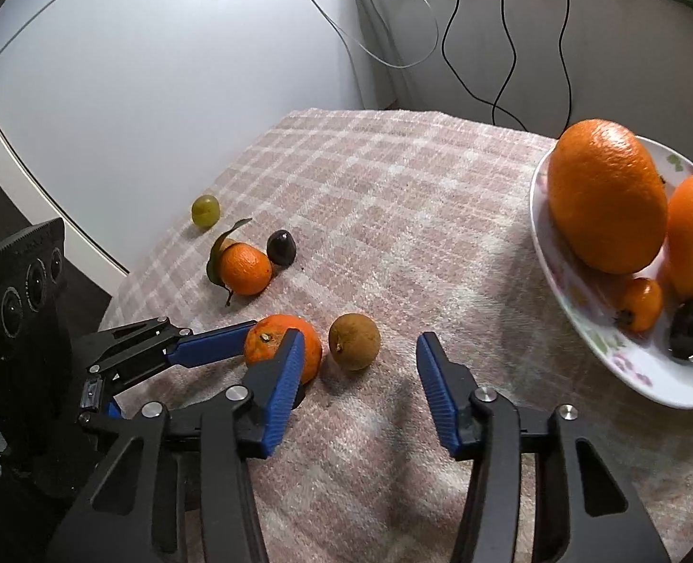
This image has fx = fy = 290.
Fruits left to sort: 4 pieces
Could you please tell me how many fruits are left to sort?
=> There are 4 pieces left to sort.
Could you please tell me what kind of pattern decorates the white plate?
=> Pink and green floral pattern
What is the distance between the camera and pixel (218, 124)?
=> around 34.5 centimeters
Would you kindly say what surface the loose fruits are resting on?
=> They are resting on a pale pinkish-beige checked cloth.
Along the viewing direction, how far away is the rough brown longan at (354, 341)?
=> around 13.1 centimeters
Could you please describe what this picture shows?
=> Robot grippers with blue-padded fingers are near several small fruits on a checked cloth, with a floral plate of orange fruit and other items to the right.
